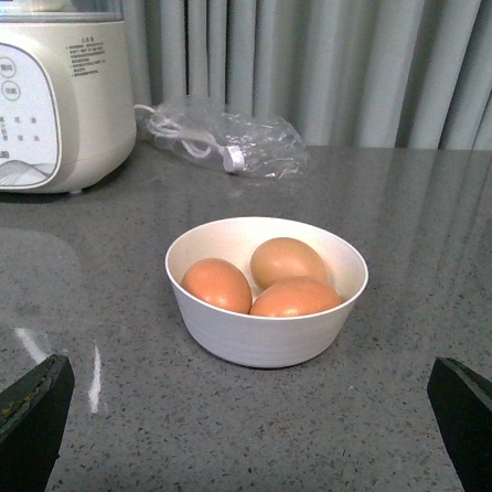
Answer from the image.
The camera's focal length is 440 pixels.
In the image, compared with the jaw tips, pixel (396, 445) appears lower.
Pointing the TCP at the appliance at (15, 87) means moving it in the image up.
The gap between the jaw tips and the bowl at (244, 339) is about 129 mm.
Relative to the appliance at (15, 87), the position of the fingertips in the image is lower.
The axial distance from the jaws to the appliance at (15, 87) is 339 mm.
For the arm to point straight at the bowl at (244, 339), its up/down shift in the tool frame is 76 mm down.
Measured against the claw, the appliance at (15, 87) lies left.
